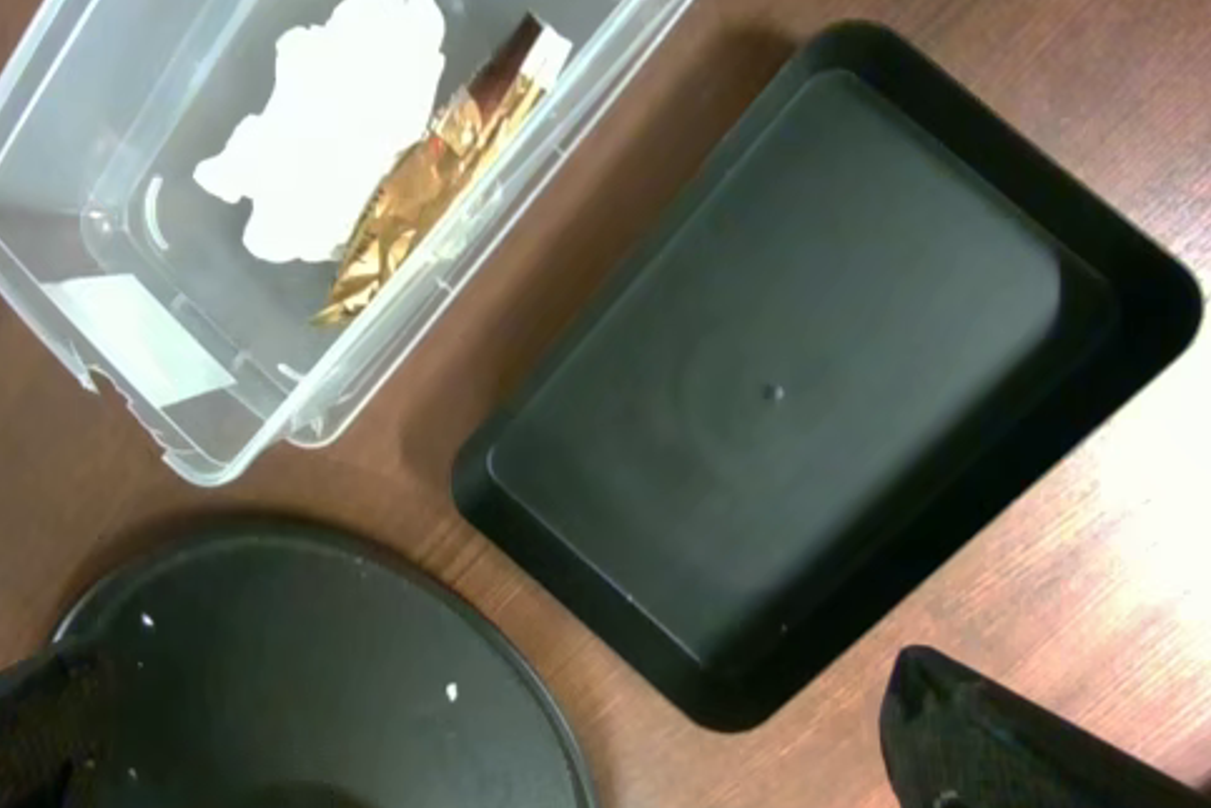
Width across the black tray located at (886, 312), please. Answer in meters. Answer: I'd put it at 0.193 m.
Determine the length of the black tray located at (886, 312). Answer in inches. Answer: I'd put the black tray located at (886, 312) at 11.1 in.
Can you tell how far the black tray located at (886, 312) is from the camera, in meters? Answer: The black tray located at (886, 312) sits about 0.363 m away.
